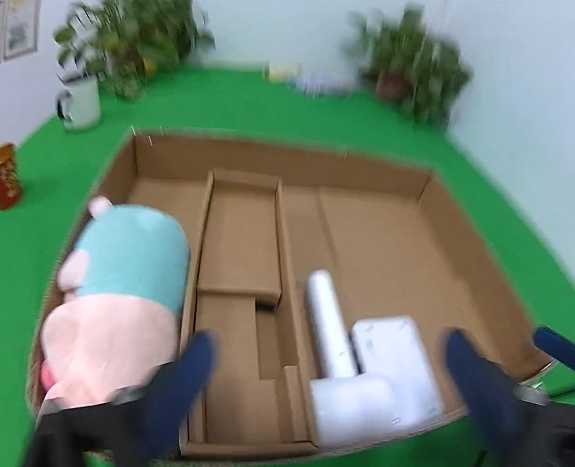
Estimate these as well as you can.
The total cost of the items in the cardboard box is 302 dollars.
Operator: Which is more close to camera, the surface at (507, 76) or the plush toy at pixel (122, 294)?
Robot: The plush toy at pixel (122, 294)
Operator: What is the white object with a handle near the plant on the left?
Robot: A mug
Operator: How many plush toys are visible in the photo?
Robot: One plush toy
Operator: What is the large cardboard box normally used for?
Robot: Storing or shipping items
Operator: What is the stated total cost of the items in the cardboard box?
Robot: The stated total cost is 302 dollars.
